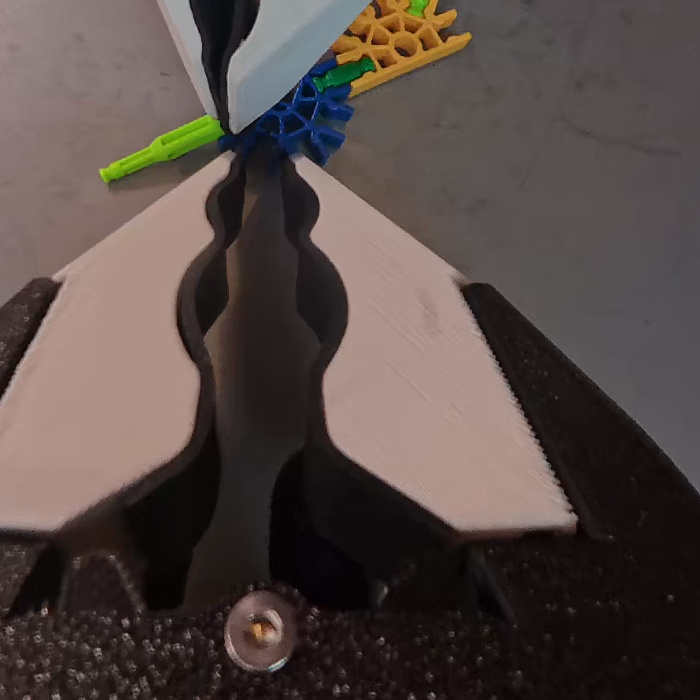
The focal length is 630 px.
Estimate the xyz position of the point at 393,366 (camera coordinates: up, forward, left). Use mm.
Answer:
(-1, 86, -5)

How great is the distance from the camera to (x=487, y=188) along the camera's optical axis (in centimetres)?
16.8

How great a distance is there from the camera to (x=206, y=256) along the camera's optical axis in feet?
0.324

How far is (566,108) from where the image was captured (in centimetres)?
17.7

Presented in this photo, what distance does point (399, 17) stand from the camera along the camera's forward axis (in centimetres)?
15.9

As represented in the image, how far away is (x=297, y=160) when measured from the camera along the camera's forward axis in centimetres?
12.6

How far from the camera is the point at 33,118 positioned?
0.451 feet

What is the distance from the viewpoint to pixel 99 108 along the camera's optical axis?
142mm

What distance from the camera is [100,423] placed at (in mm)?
74

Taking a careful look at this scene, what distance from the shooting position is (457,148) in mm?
167
